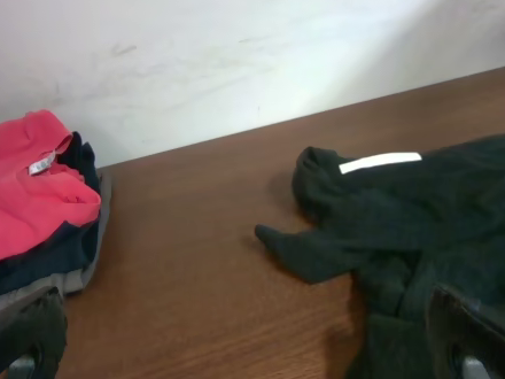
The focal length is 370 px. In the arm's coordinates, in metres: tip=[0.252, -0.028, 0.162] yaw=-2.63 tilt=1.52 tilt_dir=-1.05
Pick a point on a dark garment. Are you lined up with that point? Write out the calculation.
Dark garment: pixel (482, 218)
Spot straight below the gripper: below the picture
Gap right in the picture ~ 0.191 m
Gap up in the picture ~ 0.211 m
Picture right, in the arm's axes = (cos(yaw), sin(yaw)) = (cos(-2.63), sin(-2.63)) = (-0.872, -0.490)
Picture up, in the arm's axes = (-sin(yaw), cos(yaw)) = (0.490, -0.872)
Move = gap right * picture right + gap up * picture up = 0.191 * (-0.872, -0.490) + 0.211 * (0.490, -0.872) = (-0.063, -0.278) m
Target = tip + move = (0.252, -0.028) + (-0.063, -0.278) = (0.189, -0.306) m
Distance to move = sqrt((-0.063)**2 + (-0.278)**2) = 0.285 m
Lined up (within 0.02 m)? 0.285 >= 0.02, so no
